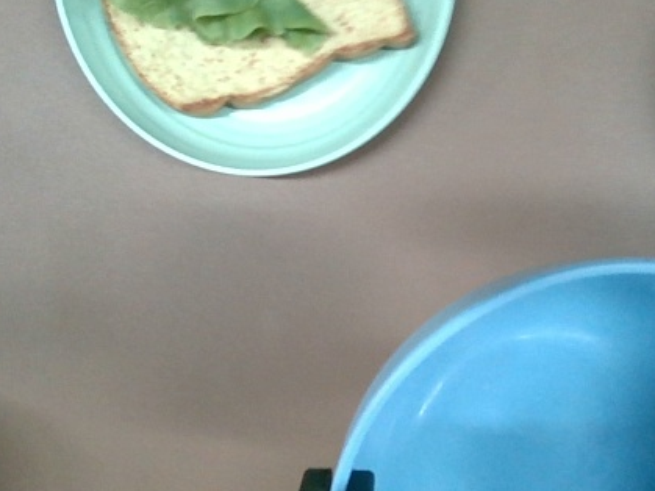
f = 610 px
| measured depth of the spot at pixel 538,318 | 17.6 centimeters |
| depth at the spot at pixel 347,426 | 36.4 centimeters |
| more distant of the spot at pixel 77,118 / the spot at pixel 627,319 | the spot at pixel 77,118 |
